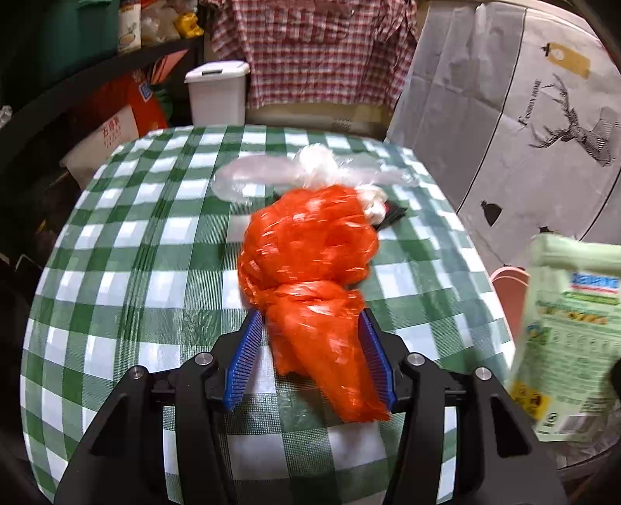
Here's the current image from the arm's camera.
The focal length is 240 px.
The distance between the lens and the crumpled orange plastic bag near (311, 263) is 12.6 cm.
Of the flat black wrapper near (394, 213) and the spot at (285, 102), the camera is farther from the spot at (285, 102).
Comparing how far the spot at (273, 404) and the counter near (155, 240) are from the camera, the farther is the counter near (155, 240).
